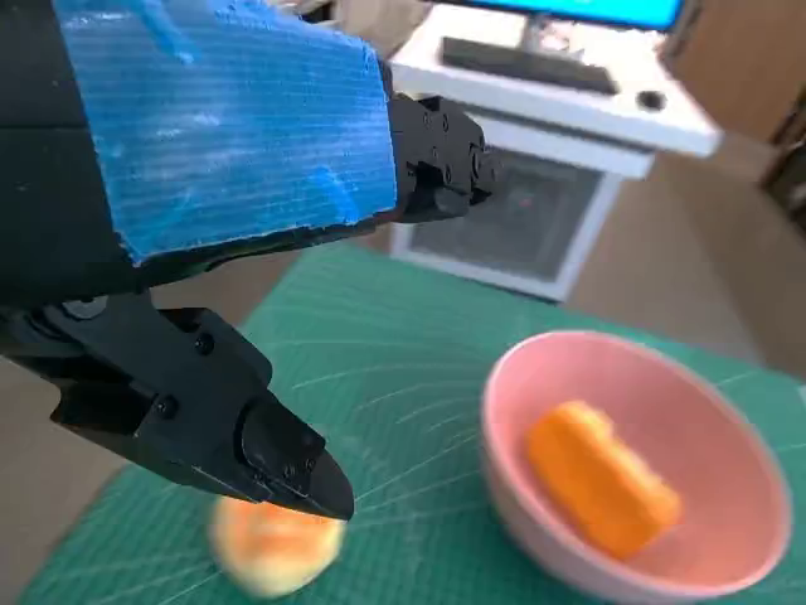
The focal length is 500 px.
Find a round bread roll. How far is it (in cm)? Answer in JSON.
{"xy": [272, 547], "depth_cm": 28.7}
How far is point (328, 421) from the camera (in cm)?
40.3
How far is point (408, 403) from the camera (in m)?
0.430
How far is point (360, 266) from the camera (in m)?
0.568
